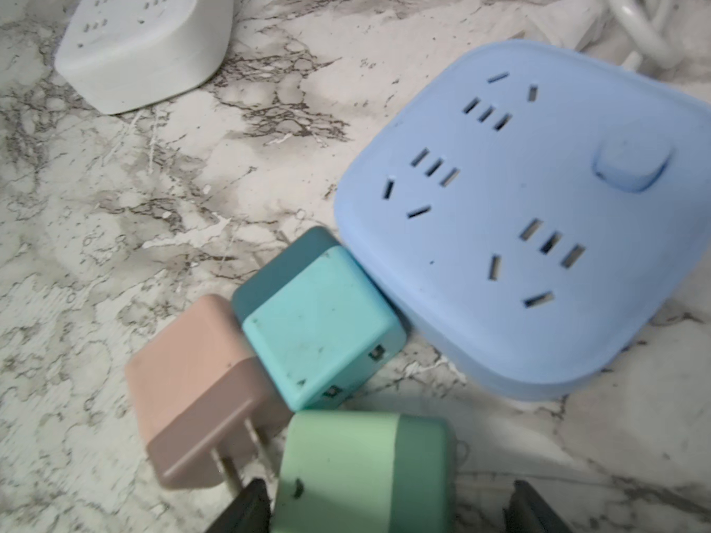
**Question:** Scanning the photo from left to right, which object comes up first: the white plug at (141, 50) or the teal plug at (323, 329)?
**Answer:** the white plug

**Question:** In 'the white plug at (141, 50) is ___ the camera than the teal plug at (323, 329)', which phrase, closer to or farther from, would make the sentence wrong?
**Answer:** closer to

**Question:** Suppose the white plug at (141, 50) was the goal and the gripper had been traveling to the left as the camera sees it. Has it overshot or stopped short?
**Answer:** stopped short

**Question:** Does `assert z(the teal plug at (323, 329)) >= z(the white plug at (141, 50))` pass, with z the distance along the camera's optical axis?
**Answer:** no

